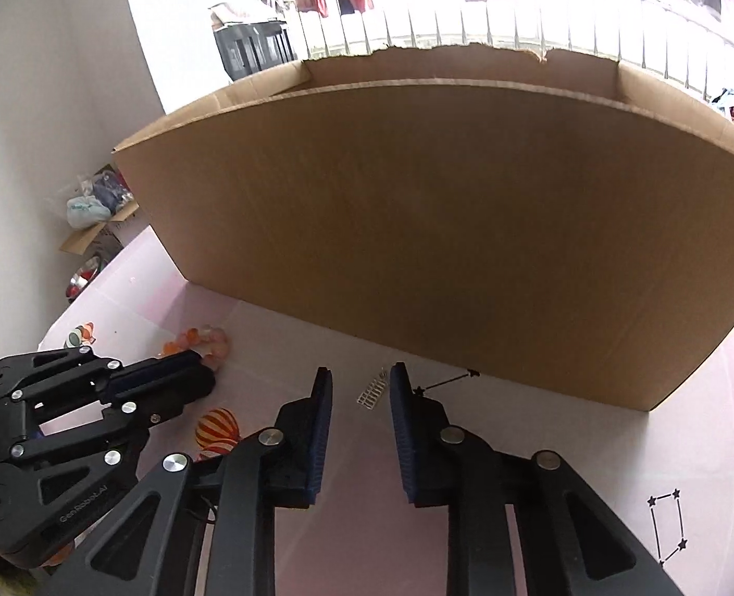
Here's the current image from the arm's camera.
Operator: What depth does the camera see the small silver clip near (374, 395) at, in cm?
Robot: It's 13.2 cm away.
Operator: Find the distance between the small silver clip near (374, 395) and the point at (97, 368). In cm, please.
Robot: 13.9 cm
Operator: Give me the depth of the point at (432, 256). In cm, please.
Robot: It's roughly 9.0 cm from the lens.
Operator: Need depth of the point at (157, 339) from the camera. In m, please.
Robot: 0.180 m.
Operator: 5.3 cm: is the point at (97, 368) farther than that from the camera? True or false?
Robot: true
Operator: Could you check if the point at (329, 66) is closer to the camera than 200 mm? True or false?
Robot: false
